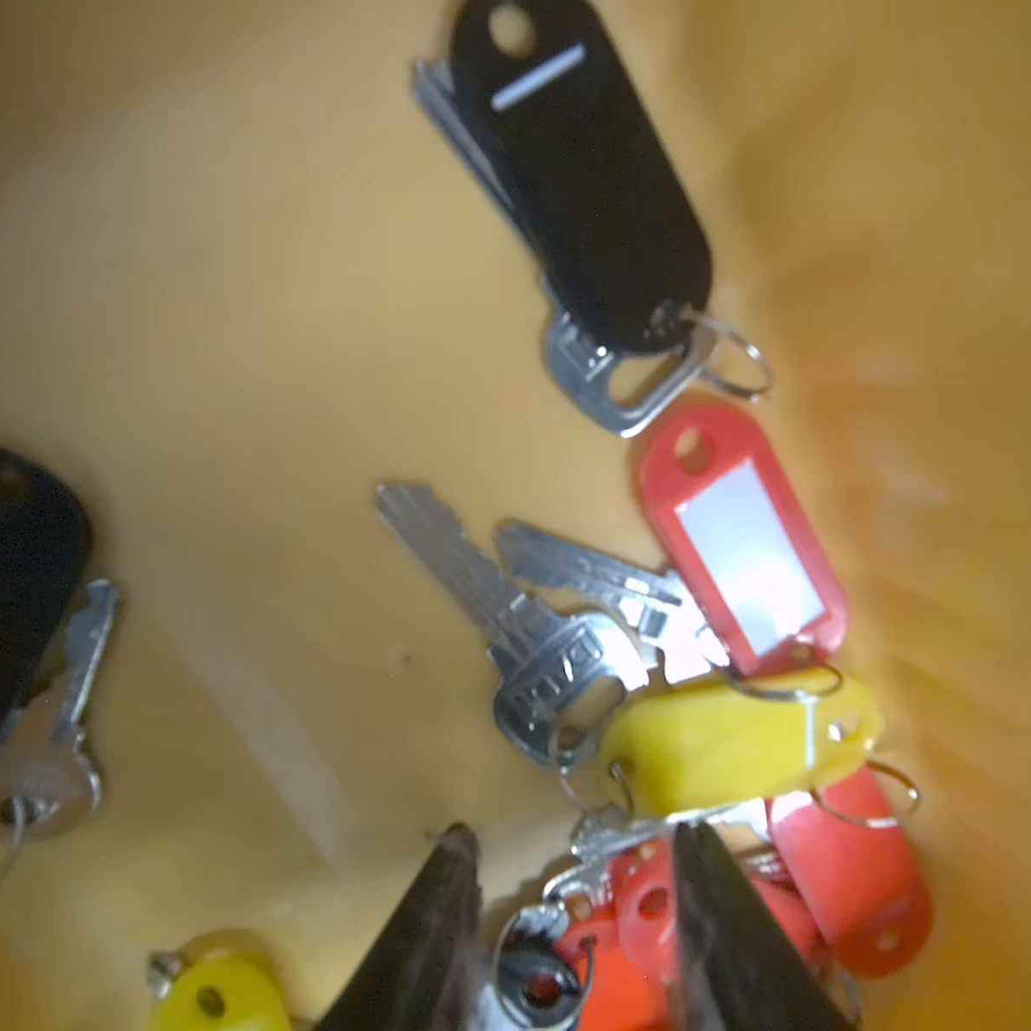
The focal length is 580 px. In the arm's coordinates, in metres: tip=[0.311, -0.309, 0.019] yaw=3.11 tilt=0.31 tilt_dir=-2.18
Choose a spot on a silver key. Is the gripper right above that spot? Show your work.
Silver key: at (555, 653)
Spot straight below the gripper: (567, 812)
Offset right in the picture: about -0.002 m
Offset up in the picture: about 0.029 m
Picture right, in the arm's axes = (cos(yaw), sin(yaw)) = (cos(3.11), sin(3.11)) = (-1.000, 0.032)
Picture up, in the arm's axes = (-sin(yaw), cos(yaw)) = (-0.032, -1.000)
Move = offset right * picture right + offset up * picture up = -0.002 * (-1.000, 0.032) + 0.029 * (-0.032, -1.000) = (0.001, -0.029) m
Goal = tip + move = (0.311, -0.309) + (0.001, -0.029) = (0.312, -0.338) m
Length of the move = sqrt(0.001^2 + (-0.029)^2) = 0.029 m
Lined up (within 0.02 m)? 0.029 >= 0.02, so no
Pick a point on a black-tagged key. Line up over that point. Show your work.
Black-tagged key: at (549, 109)
Spot straight below the gripper: (567, 812)
Offset right in the picture: about -0.002 m
Offset up in the picture: about 0.104 m
Picture right, in the arm's axes = (cos(yaw), sin(yaw)) = (cos(3.11), sin(3.11)) = (-1.000, 0.032)
Picture up, in the arm's axes = (-sin(yaw), cos(yaw)) = (-0.032, -1.000)
Move = offset right * picture right + offset up * picture up = -0.002 * (-1.000, 0.032) + 0.104 * (-0.032, -1.000) = (-0.001, -0.104) m
Goal = tip + move = (0.311, -0.309) + (-0.001, -0.104) = (0.310, -0.413) m
Length of the move = sqrt((-0.001)^2 + (-0.104)^2) = 0.104 m
Lined up to begin with (within 0.02 m)? 0.104 >= 0.02, so no
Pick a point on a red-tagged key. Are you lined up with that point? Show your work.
Red-tagged key: at (721, 506)
Spot straight below the gripper: (567, 812)
Offset right in the picture: about 0.024 m
Offset up in the picture: about 0.053 m
Picture right, in the arm's axes = (cos(yaw), sin(yaw)) = (cos(3.11), sin(3.11)) = (-1.000, 0.032)
Picture up, in the arm's axes = (-sin(yaw), cos(yaw)) = (-0.032, -1.000)
Move = offset right * picture right + offset up * picture up = 0.024 * (-1.000, 0.032) + 0.053 * (-0.032, -1.000) = (-0.026, -0.052) m
Goal = tip + move = (0.311, -0.309) + (-0.026, -0.052) = (0.285, -0.361) m
Length of the move = sqrt((-0.026)^2 + (-0.052)^2) = 0.058 m
Lined up (within 0.02 m)? 0.058 >= 0.02, so no
